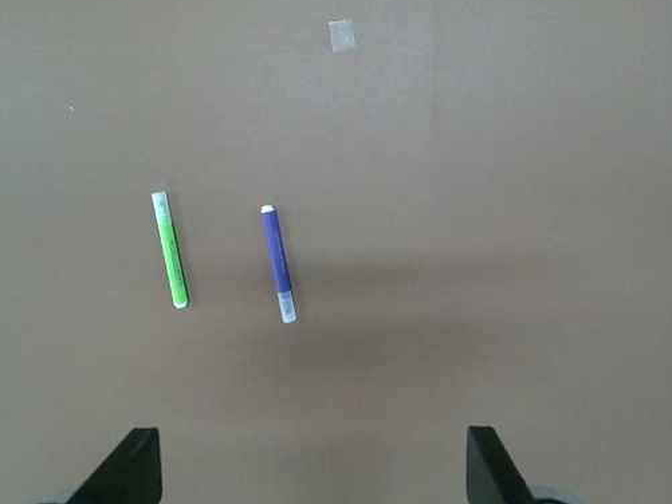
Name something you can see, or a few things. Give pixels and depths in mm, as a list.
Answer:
- green pen (169,249): 583 mm
- purple pen (276,262): 581 mm

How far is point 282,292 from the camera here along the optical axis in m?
0.587

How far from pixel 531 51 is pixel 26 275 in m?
0.613

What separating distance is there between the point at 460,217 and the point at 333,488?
1.184 ft

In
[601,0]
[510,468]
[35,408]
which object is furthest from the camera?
[35,408]

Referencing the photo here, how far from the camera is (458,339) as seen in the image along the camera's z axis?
58.3 centimetres

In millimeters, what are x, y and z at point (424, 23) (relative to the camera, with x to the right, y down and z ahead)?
(90, -232, 519)

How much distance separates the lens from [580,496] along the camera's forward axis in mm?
609

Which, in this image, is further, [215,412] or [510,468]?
[215,412]

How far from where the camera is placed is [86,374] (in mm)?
631

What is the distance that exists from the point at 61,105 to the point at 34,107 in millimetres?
31

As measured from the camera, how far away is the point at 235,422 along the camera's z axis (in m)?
0.627

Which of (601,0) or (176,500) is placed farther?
(176,500)

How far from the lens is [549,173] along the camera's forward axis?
539 millimetres

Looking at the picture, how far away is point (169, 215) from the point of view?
0.580 metres

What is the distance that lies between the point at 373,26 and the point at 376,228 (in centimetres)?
20.9

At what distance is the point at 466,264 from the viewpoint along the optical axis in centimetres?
56.5

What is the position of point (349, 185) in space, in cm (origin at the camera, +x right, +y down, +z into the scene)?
(1.5, -7.2, 56.0)
